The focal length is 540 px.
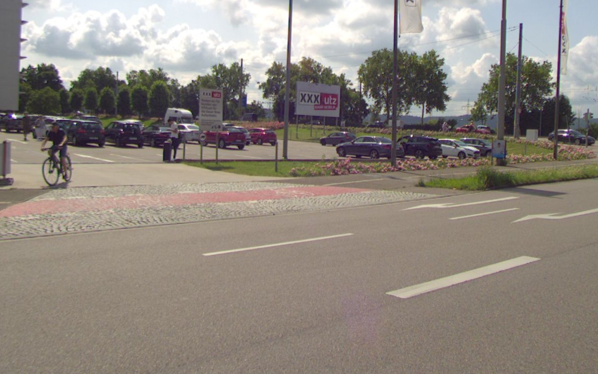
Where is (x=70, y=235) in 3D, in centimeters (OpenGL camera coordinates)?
(-361, -73, -860)

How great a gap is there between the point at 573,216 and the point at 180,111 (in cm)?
6488

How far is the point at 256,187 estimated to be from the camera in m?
15.7

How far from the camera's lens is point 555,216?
11.5 meters

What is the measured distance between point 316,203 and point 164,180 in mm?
5418

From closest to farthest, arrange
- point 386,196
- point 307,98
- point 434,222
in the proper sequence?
point 434,222 < point 386,196 < point 307,98

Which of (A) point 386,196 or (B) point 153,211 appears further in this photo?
(A) point 386,196

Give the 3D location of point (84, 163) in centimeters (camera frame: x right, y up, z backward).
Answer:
(-814, 86, -2046)

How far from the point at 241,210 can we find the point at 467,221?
4586 millimetres

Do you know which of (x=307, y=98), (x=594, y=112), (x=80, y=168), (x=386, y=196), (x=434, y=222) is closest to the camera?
(x=434, y=222)

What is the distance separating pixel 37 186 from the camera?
13.4m

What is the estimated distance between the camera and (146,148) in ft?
108

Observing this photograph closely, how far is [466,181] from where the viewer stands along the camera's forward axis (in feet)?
58.2

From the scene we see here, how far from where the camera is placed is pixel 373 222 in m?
10.4

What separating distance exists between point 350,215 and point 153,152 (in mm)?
19671

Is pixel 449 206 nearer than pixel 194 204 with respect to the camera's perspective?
No

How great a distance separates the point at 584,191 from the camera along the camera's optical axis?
1688cm

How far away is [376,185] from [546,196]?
191 inches

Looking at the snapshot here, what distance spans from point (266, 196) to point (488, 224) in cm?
580

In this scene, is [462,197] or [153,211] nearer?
[153,211]

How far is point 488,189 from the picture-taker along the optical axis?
1747cm

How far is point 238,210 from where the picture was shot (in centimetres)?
1166

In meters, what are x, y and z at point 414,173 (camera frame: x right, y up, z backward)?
(4.50, 0.55, -21.38)
